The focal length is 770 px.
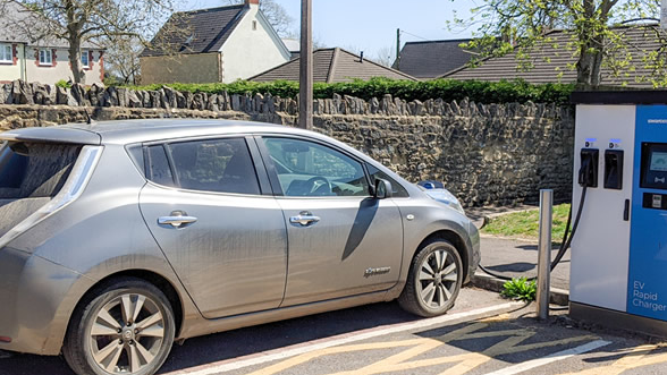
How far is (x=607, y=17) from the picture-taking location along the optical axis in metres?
18.2

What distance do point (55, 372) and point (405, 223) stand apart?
300 cm

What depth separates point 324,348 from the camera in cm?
602

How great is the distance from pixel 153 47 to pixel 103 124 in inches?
903

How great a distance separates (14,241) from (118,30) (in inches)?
917

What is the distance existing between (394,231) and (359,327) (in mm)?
890

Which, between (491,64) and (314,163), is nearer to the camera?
(314,163)

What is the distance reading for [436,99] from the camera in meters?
16.7

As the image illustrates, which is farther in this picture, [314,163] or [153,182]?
[314,163]

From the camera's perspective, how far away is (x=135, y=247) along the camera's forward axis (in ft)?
16.5

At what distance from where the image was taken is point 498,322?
22.5 feet

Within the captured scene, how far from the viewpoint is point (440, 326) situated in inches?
262

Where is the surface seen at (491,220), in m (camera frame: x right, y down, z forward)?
(2.72, 0.57, 13.31)

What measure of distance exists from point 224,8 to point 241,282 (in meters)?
44.3

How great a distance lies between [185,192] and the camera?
17.7 ft

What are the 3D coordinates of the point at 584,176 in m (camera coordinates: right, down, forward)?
(2.15, -0.10, 6.64)

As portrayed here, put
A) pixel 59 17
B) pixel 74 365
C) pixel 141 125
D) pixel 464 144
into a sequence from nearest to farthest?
pixel 74 365, pixel 141 125, pixel 464 144, pixel 59 17

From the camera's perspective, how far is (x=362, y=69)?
91.2ft

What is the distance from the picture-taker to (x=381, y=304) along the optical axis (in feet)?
24.3

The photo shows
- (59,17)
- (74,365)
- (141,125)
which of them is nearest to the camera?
(74,365)

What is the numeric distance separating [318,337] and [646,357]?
254cm

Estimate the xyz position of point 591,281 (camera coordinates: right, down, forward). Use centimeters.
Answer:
(223, 81, 668)

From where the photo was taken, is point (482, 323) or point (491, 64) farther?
point (491, 64)
